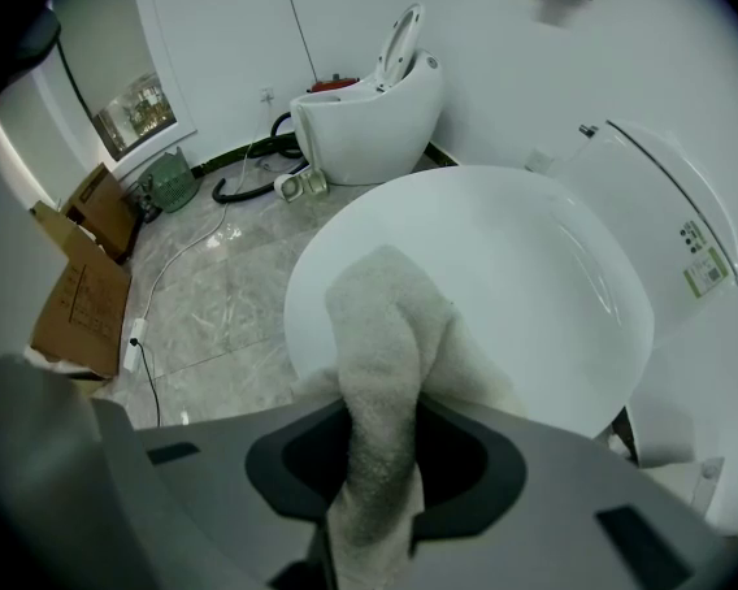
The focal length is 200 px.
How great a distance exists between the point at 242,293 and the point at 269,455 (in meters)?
0.750

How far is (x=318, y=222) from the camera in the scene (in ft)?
2.655

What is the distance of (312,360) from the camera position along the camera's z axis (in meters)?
0.163

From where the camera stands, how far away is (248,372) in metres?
0.536

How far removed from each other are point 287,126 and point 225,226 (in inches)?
35.09

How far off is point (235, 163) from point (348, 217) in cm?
160.7

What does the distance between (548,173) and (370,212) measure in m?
0.787

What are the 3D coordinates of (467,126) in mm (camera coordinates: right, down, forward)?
(465, -847, 725)

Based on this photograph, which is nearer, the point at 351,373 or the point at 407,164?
the point at 351,373

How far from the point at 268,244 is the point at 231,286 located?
219 mm

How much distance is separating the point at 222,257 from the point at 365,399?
923mm

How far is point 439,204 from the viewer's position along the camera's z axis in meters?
0.208

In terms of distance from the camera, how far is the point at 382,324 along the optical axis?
10.2 cm

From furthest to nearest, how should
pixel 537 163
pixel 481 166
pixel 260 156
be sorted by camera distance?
1. pixel 260 156
2. pixel 537 163
3. pixel 481 166

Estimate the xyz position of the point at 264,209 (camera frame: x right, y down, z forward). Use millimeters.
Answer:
(-513, -411, 865)

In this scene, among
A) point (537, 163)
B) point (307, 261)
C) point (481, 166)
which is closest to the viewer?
point (307, 261)

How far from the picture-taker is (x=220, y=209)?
0.890 m

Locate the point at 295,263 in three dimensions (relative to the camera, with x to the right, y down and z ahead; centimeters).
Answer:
(-27.5, -11.8, 71.2)

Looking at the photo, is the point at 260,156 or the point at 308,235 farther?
the point at 260,156

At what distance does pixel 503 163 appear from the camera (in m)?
0.643

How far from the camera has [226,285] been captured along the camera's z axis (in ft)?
2.218

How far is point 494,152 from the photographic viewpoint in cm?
66.0

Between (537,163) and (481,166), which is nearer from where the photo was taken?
(481,166)
